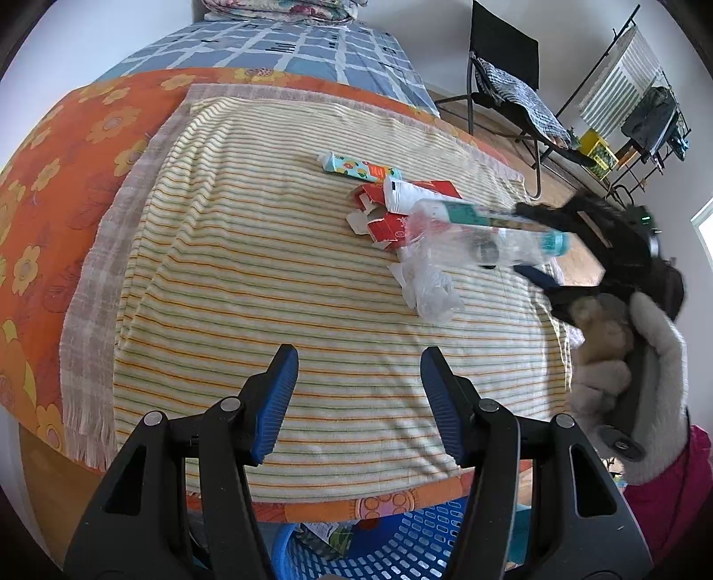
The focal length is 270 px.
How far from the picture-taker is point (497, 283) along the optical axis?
0.303 m

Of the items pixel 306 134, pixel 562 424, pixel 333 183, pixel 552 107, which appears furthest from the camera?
pixel 552 107

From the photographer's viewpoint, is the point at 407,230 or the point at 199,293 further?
the point at 407,230

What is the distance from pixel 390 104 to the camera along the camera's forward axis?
0.456 meters

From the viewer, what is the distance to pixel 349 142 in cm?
32.3

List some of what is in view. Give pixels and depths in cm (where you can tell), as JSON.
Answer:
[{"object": "blue plastic basket", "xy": [401, 548]}, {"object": "clear plastic bottle", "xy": [450, 236]}, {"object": "orange flowered bedcover", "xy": [67, 178]}, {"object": "drying rack", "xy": [601, 62]}, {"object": "striped towel", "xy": [267, 267], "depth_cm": 21.5}, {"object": "torn red carton", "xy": [387, 222], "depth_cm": 24.3}]

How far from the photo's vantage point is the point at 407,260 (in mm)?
243

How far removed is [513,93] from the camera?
0.835 metres

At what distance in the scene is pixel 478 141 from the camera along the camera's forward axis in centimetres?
54.1

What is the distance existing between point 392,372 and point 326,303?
0.253ft

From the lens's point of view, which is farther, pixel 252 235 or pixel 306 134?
pixel 306 134

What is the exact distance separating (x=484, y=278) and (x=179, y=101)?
507 millimetres

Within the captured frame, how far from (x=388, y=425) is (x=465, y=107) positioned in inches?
77.43

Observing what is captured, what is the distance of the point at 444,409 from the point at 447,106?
1.777m

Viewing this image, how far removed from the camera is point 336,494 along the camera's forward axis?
0.516ft

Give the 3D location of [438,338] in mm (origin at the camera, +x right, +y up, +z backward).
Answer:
(74, -52, -239)

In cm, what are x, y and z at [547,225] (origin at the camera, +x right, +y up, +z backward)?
(16.1, 4.7, -18.9)

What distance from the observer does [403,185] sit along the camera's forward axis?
251 millimetres
